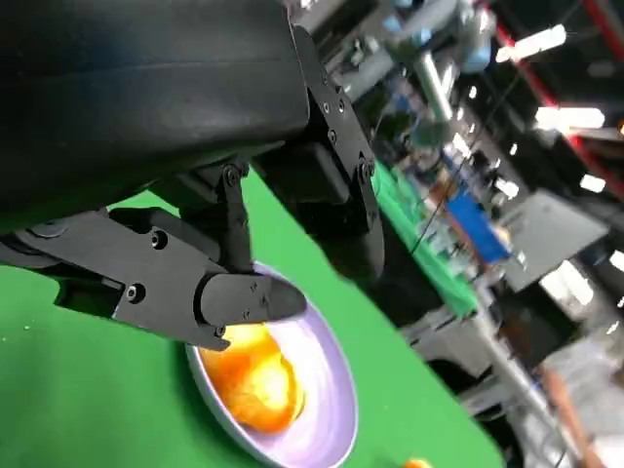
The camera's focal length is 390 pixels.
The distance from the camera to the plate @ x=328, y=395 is 37.1 centimetres.
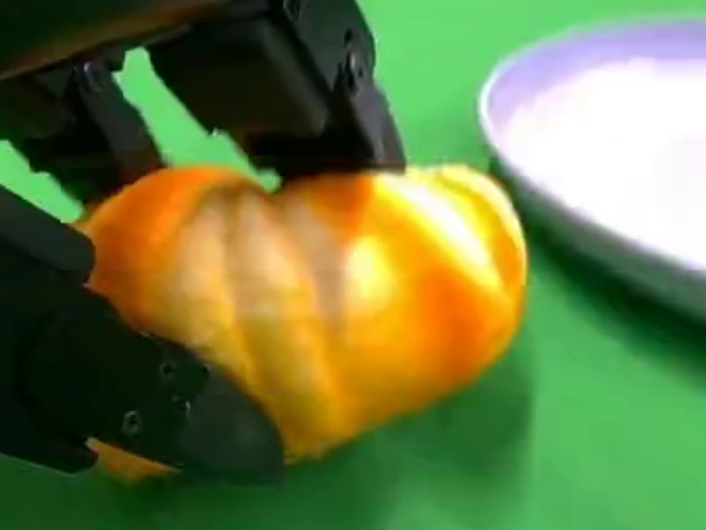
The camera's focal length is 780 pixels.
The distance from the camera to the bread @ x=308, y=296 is 13.2 centimetres.
